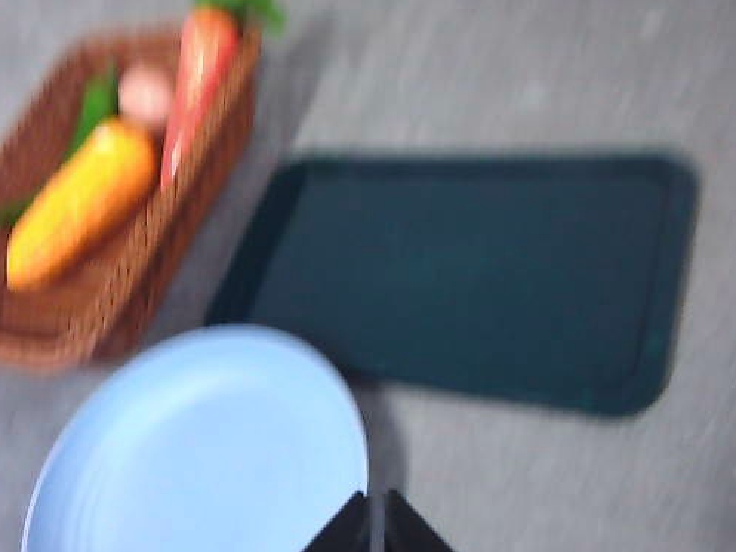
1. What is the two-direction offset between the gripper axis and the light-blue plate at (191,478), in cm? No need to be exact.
Left: 10 cm and down: 13 cm.
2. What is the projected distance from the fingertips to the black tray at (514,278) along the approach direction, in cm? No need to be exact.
About 25 cm.
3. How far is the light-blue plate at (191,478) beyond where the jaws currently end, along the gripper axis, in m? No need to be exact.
About 0.22 m.
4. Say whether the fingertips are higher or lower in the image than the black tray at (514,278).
Lower.
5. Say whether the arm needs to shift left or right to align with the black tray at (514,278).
Right.
